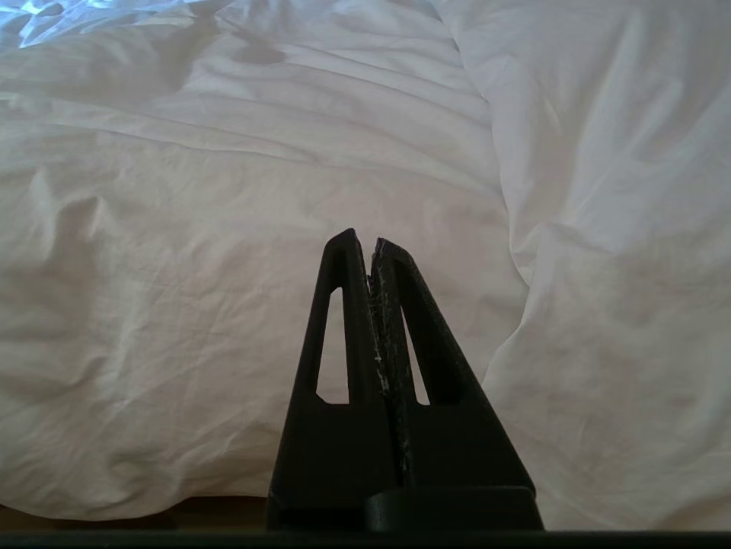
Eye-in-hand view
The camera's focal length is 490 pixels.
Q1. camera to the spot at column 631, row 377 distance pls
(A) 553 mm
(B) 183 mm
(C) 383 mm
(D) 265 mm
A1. D

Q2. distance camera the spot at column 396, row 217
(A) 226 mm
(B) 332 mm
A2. B

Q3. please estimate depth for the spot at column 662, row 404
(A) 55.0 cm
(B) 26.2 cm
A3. B

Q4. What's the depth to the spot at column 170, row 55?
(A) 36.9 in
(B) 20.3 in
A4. B

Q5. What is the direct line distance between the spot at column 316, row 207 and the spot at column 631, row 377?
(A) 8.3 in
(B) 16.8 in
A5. A

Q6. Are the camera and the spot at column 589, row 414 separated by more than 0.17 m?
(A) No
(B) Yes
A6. B

